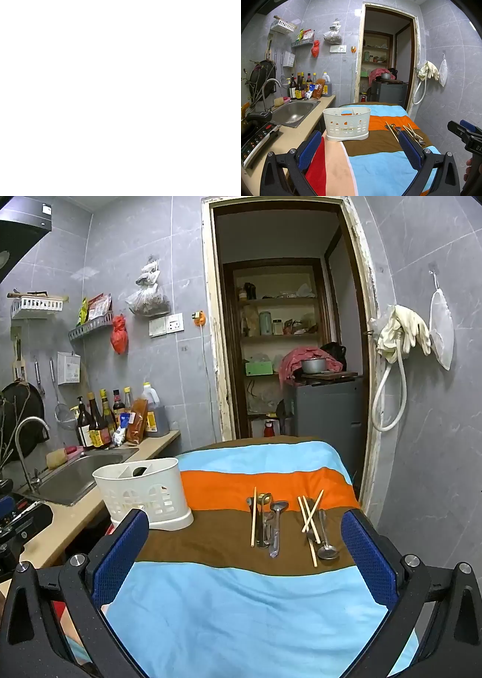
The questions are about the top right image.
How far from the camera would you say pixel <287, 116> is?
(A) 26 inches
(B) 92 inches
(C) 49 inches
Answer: A
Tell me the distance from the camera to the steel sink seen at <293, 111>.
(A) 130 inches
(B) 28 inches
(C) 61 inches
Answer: B
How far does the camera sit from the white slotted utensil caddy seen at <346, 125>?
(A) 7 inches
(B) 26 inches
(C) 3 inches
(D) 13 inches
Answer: D
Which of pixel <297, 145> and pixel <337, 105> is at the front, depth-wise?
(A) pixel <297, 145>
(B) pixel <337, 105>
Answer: A
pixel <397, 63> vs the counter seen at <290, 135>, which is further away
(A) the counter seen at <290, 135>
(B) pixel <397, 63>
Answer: B
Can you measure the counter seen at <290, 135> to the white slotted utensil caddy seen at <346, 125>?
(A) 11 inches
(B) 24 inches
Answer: A
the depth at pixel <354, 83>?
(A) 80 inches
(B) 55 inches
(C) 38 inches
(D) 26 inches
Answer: C
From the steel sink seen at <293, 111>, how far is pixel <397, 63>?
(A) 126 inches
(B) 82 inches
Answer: B
